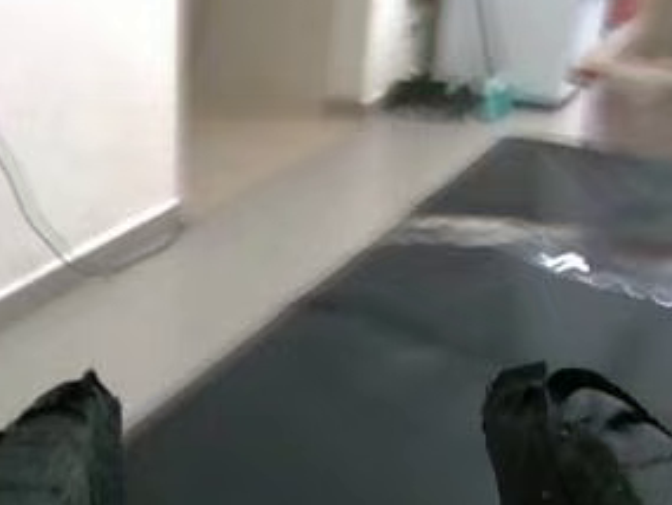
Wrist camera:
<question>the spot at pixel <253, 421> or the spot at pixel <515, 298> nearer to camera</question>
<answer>the spot at pixel <253, 421></answer>
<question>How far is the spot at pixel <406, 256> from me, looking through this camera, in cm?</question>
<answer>roughly 47.7 centimetres</answer>
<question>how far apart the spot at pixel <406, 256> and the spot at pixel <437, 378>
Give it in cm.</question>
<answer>roughly 11.8 centimetres</answer>
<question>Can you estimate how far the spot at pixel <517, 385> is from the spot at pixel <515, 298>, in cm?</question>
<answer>roughly 34.5 centimetres</answer>
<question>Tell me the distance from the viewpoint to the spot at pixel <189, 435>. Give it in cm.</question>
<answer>roughly 31.9 centimetres</answer>
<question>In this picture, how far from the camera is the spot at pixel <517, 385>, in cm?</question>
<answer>roughly 10.0 centimetres</answer>
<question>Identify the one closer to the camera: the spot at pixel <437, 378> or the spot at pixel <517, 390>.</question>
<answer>the spot at pixel <517, 390></answer>
